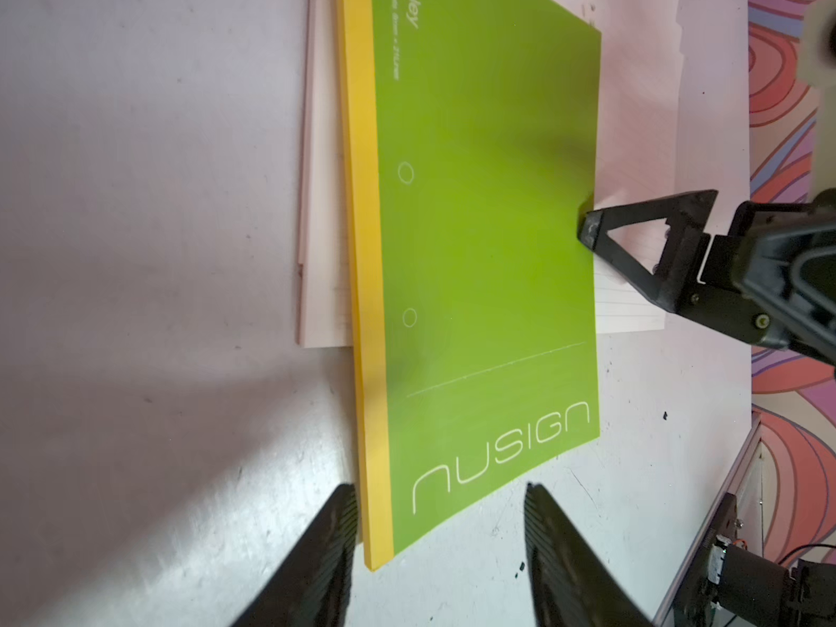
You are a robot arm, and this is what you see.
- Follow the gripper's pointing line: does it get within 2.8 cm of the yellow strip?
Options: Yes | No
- No
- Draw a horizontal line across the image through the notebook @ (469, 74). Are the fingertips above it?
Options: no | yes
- no
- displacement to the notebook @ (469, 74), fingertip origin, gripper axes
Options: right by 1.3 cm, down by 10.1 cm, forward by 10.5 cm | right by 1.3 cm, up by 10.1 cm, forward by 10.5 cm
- right by 1.3 cm, up by 10.1 cm, forward by 10.5 cm
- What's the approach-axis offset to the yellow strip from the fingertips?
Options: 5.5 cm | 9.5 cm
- 5.5 cm
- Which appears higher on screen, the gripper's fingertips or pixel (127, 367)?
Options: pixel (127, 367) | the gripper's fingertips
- pixel (127, 367)
